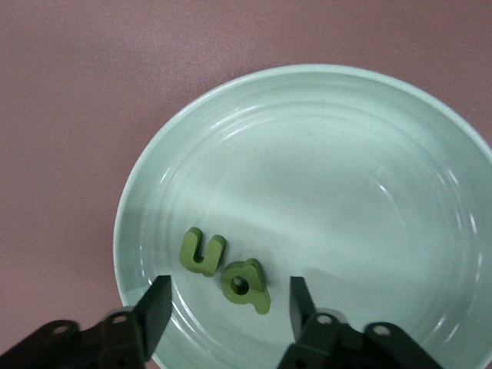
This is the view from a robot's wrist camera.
Fingers up or down in cam image for the green plate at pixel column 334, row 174 = up
side offset from the fingertips to the green plate (cm; use signs: + is right) = +5.6
the green plate depth from viewpoint (cm) = 15.9
